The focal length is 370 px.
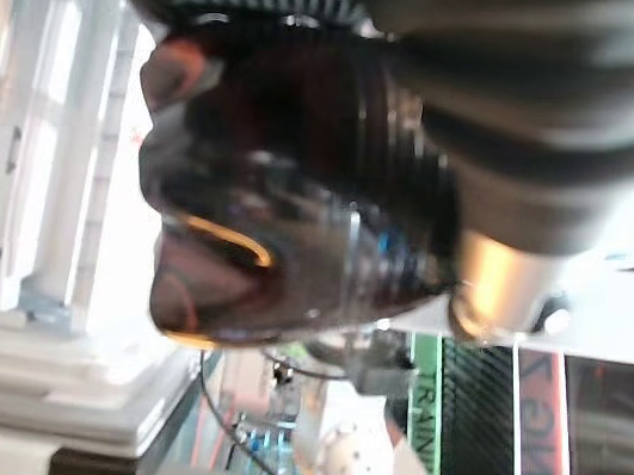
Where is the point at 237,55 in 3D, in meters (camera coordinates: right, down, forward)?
(-0.016, -0.037, 0.078)

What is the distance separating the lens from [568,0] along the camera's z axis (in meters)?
0.043

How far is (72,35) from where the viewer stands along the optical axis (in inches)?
10.95

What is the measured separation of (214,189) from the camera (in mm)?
75

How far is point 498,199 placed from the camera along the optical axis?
0.206 feet

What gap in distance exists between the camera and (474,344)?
100 millimetres

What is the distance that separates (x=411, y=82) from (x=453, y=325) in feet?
0.209

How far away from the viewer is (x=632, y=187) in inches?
2.10

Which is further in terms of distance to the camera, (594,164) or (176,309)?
(176,309)

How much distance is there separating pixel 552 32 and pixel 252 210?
0.054 meters

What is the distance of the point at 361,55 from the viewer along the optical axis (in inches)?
2.97

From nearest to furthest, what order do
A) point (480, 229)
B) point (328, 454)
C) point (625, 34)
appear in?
1. point (625, 34)
2. point (480, 229)
3. point (328, 454)

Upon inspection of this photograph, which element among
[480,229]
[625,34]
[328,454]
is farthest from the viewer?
[328,454]

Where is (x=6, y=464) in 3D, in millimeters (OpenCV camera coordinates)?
(-122, 89, 144)

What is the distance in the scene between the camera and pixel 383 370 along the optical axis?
0.234 metres

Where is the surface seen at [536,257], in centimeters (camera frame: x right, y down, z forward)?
(3.9, 0.3, 6.8)

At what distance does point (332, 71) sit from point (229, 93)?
0.021 m

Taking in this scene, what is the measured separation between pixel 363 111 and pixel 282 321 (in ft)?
0.154

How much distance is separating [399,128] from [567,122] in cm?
3.1

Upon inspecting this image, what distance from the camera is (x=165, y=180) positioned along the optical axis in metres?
0.076

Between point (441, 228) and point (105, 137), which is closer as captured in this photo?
point (441, 228)
